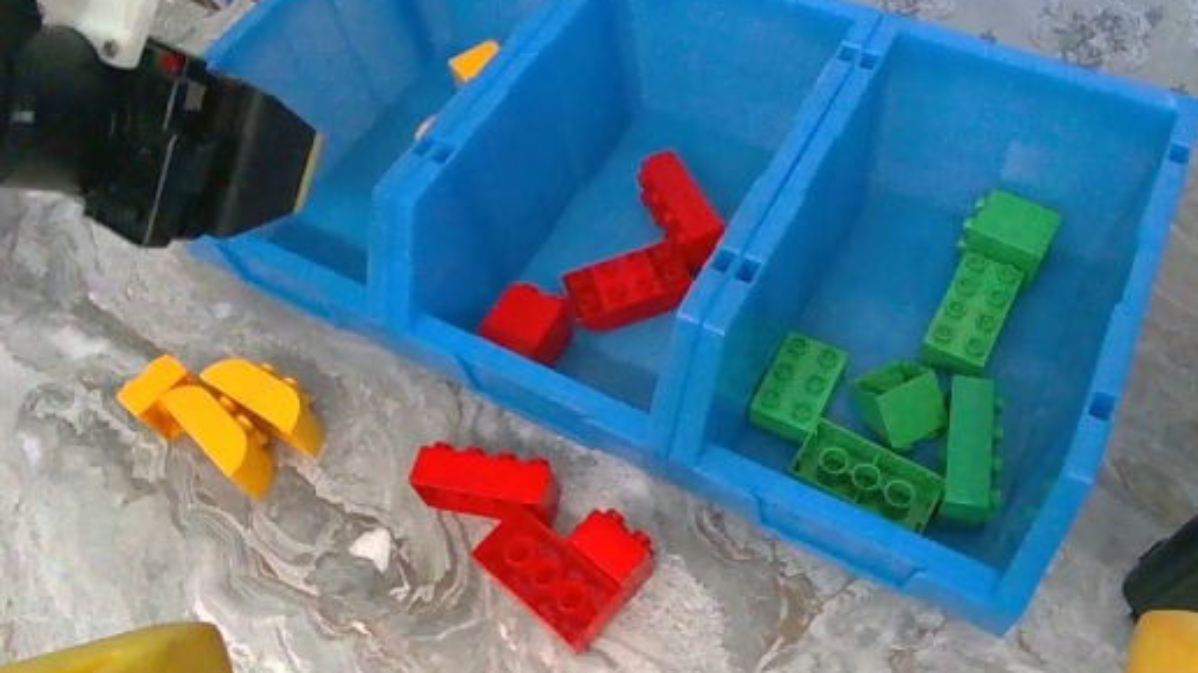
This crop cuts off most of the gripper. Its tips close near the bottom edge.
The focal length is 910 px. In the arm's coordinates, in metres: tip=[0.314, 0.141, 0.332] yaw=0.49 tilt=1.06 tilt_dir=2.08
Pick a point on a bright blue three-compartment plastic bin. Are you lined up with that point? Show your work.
Bright blue three-compartment plastic bin: pixel (846, 131)
Spot straight below the gripper: below the picture
Gap right in the picture ≈ 0.071 m
Gap up in the picture ≈ 0.282 m
Picture right, in the arm's axes = (cos(yaw), sin(yaw)) = (cos(0.49), sin(0.49)) = (0.882, 0.471)
Picture up, in the arm's axes = (-sin(yaw), cos(yaw)) = (-0.471, 0.882)
Move = gap right × picture right + gap up × picture up = 0.071 × (0.882, 0.471) + 0.282 × (-0.471, 0.882) = (-0.070, 0.282) m
Target = tip + move = (0.314, 0.141) + (-0.070, 0.282) = (0.244, 0.423) m
Length of the move = √((-0.070)² + 0.282²) = 0.291 m
Lined up (within 0.02 m)? 0.291 ≥ 0.02, so no
